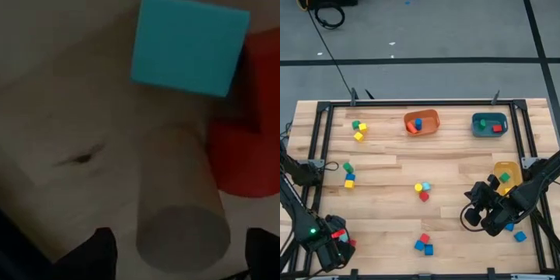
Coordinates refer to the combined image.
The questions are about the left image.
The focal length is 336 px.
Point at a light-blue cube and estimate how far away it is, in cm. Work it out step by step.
Pixel: (189, 45)
Opposite edges: (135, 35), (240, 55)
Span in pixels = sqrt((240 - 135)^2 + (55 - 35)^2) = 107 px
Real span ≈ 3.5 cm
Depth = focal length * real span / span in pixels = 336 * 3.5 / 107 = 11.0 cm
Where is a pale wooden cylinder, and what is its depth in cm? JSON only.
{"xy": [181, 217], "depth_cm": 9.8}
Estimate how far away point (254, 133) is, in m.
0.122
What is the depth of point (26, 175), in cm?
16.2
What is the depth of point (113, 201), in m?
0.170
